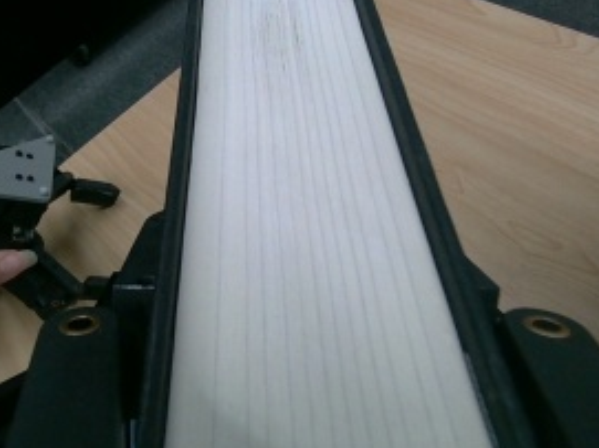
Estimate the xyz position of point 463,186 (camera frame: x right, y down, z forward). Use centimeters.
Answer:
(12.1, -2.9, 37.8)

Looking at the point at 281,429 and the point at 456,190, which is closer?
the point at 281,429

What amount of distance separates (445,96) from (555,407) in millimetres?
397

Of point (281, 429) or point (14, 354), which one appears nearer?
point (281, 429)

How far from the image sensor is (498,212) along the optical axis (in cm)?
36.3

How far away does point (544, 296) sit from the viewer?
32.9 centimetres

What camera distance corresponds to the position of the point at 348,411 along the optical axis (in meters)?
0.06

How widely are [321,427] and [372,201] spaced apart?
38mm

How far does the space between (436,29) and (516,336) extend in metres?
0.45

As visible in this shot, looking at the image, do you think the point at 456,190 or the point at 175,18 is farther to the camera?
the point at 175,18

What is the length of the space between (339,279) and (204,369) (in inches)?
0.96

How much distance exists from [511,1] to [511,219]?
1.16 metres

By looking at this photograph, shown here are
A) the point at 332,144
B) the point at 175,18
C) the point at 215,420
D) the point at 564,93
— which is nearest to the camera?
the point at 215,420

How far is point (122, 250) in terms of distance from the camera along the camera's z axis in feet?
1.32

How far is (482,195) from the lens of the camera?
0.37 meters

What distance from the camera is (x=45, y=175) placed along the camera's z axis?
0.31 meters

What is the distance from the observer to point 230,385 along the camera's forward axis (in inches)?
2.50

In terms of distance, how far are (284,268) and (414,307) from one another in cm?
2.0

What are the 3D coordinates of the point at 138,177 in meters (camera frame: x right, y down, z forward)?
(-0.154, -0.044, 0.441)

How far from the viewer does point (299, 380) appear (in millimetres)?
65

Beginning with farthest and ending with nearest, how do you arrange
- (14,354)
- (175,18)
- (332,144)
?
(175,18)
(14,354)
(332,144)

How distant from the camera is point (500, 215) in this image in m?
0.36

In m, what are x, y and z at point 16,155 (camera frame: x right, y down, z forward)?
(-0.190, -0.046, 0.301)
